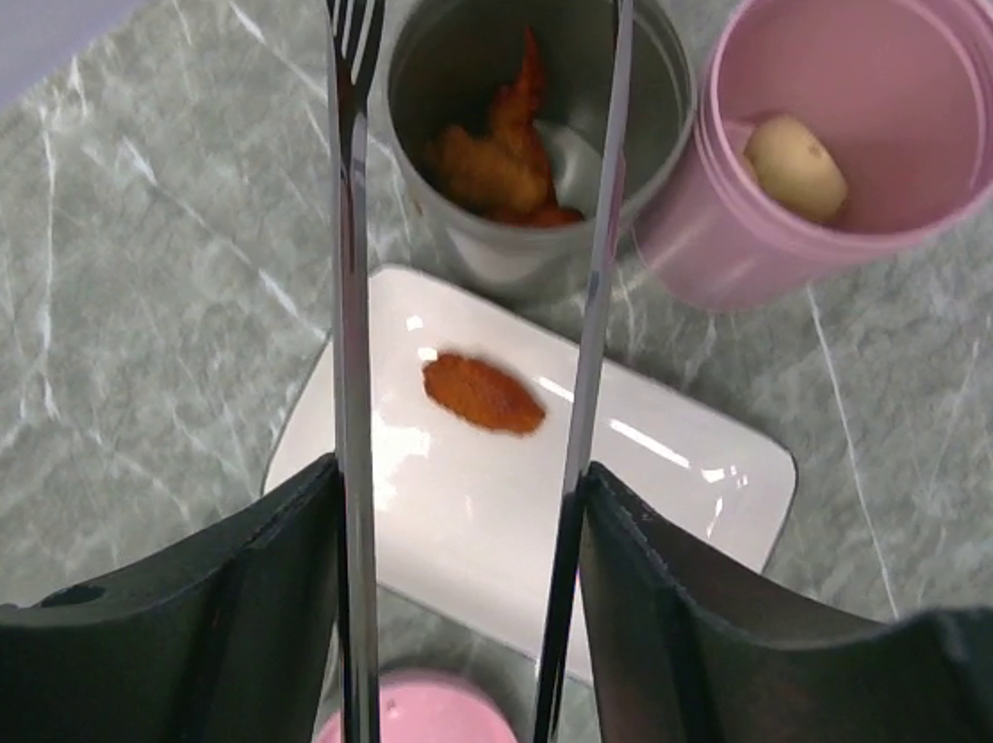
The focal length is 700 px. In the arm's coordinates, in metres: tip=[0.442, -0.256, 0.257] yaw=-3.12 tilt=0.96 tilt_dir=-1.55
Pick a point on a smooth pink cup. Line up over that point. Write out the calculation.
Smooth pink cup: at (883, 50)
Where the gripper would land: (483, 454)
Offset right in the image ≈ 0.158 m
Offset up in the image ≈ 0.162 m
Image right, in the arm's axes = (cos(yaw), sin(yaw)) = (cos(-3.12), sin(-3.12)) = (-1.000, -0.022)
Image up, in the arm's axes = (-sin(yaw), cos(yaw)) = (0.022, -1.000)
Move = offset right × image right + offset up × image up = 0.158 × (-1.000, -0.022) + 0.162 × (0.022, -1.000) = (-0.154, -0.165) m
Target = tip + move = (0.442, -0.256) + (-0.154, -0.165) = (0.288, -0.421) m
Distance to move = √((-0.154)² + (-0.165)²) = 0.226 m
Lined up before moving (within 0.02 m)? 0.226 ≥ 0.02, so no
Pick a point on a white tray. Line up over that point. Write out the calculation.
White tray: at (467, 496)
Where the gripper would land: (483, 454)
Offset right in the image ≈ -0.008 m
Offset up in the image ≈ -0.023 m
Image right, in the arm's axes = (cos(yaw), sin(yaw)) = (cos(-3.12), sin(-3.12)) = (-1.000, -0.022)
Image up, in the arm's axes = (-sin(yaw), cos(yaw)) = (0.022, -1.000)
Move = offset right × image right + offset up × image up = -0.008 × (-1.000, -0.022) + (-0.023) × (0.022, -1.000) = (0.007, 0.023) m
Target = tip + move = (0.442, -0.256) + (0.007, 0.023) = (0.449, -0.233) m
Distance to move = √(0.007² + 0.023²) = 0.024 m
Lined up before moving (within 0.02 m)? 0.024 ≥ 0.02, so no
